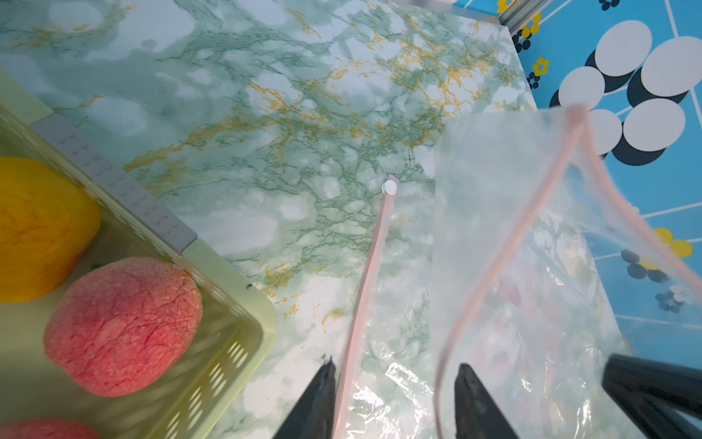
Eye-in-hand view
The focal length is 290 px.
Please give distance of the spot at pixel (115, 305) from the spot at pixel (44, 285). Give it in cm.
4.6 centimeters.
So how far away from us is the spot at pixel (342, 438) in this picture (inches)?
9.8 inches.
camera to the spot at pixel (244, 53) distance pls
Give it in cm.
29.5 centimeters.
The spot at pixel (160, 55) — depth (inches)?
10.5 inches.
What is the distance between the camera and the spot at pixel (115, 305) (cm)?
16.4 centimeters.
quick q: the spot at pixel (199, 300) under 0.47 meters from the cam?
Yes.
